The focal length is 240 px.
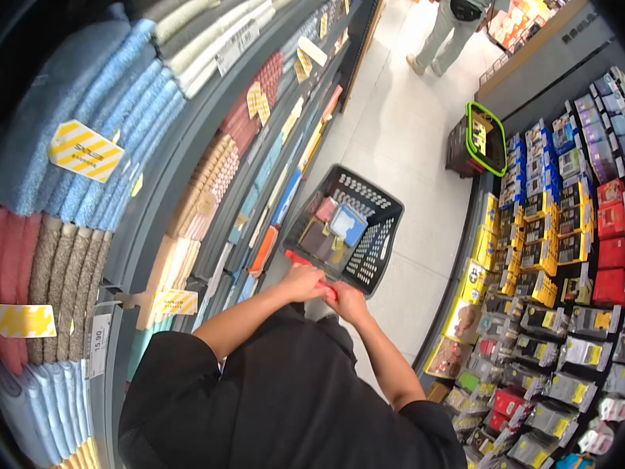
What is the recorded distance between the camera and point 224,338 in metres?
0.39

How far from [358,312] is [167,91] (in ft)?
1.82

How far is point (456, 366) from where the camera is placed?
1.46m

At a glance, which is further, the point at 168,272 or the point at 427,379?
the point at 427,379

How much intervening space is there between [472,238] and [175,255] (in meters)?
1.94

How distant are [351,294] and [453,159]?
5.719ft

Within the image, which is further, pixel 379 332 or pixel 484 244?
pixel 484 244

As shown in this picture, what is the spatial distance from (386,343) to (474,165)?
1699mm

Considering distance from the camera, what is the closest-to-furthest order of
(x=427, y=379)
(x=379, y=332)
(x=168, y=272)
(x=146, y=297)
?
1. (x=146, y=297)
2. (x=168, y=272)
3. (x=379, y=332)
4. (x=427, y=379)

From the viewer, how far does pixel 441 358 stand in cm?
143.4

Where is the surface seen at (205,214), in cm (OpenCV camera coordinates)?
(-20.4, -3.9, 42.5)

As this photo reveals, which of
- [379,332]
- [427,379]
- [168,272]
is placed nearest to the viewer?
[168,272]

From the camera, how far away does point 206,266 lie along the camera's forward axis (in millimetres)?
480

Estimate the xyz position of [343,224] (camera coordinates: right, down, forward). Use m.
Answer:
(0.175, -0.059, 1.354)

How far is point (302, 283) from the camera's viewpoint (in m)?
0.53

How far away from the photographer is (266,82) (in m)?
0.38

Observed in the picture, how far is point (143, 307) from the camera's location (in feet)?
1.07

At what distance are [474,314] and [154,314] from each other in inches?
78.90

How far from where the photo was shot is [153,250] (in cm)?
23.4

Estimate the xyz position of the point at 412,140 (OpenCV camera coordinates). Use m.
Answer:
(0.861, -0.812, 1.837)

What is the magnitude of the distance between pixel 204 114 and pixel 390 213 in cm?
109.8

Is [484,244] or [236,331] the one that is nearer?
[236,331]

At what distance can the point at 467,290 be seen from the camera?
147.0cm
